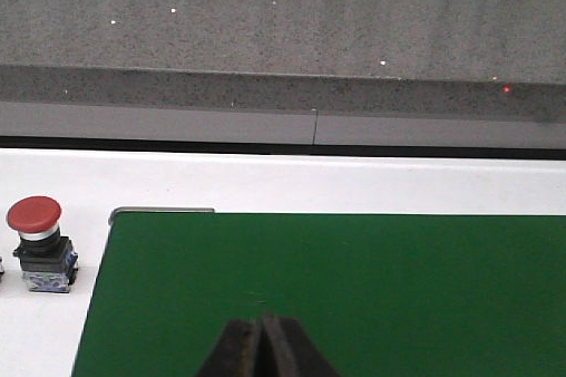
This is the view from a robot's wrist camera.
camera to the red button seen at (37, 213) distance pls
The red button seen at (37, 213) sits about 15.9 in away.
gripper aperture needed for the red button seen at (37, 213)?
Something like 1.5 in.
